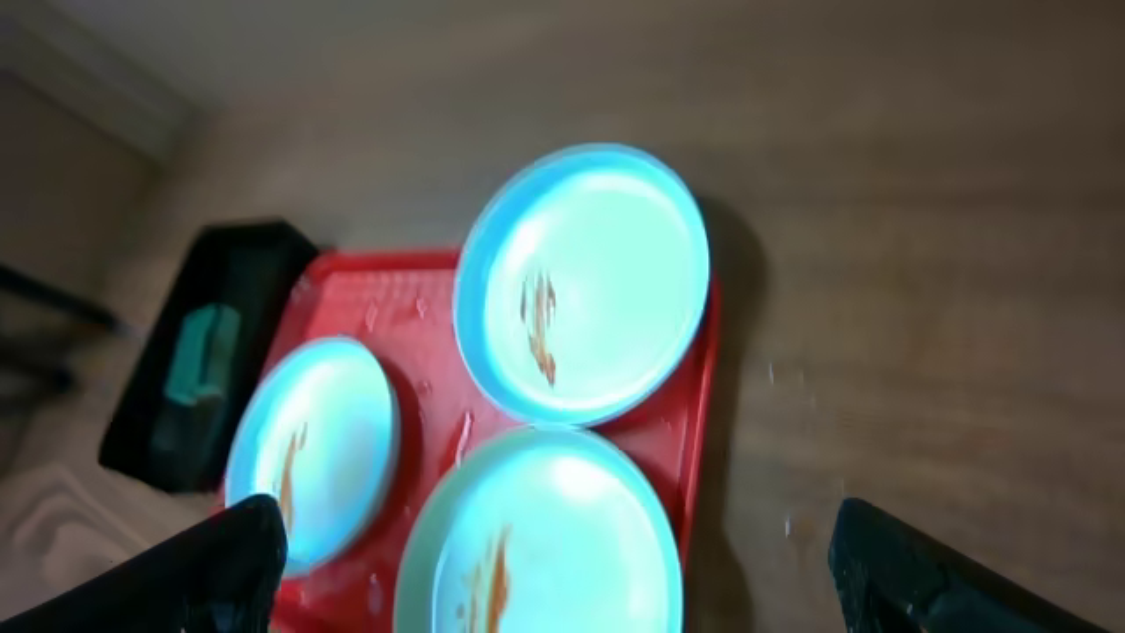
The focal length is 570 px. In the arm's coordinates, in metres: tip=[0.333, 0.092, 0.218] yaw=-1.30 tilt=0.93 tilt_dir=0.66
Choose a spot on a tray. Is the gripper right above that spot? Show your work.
Tray: at (695, 414)
Spot straight below the gripper: (767, 549)
Error right in the picture ≈ -0.029 m
Error up in the picture ≈ 0.070 m
Picture right, in the arm's axes = (cos(yaw), sin(yaw)) = (cos(-1.30), sin(-1.30)) = (0.267, -0.964)
Picture up, in the arm's axes = (-sin(yaw), cos(yaw)) = (0.964, 0.267)
Move = error right × picture right + error up × picture up = -0.029 × (0.267, -0.964) + 0.070 × (0.964, 0.267) = (0.060, 0.047) m
New position = tip + move = (0.333, 0.092) + (0.060, 0.047) = (0.393, 0.139) m
Length of the move = √(0.060² + 0.047²) = 0.076 m
Lined up (within 0.02 m)? 0.076 ≥ 0.02, so no
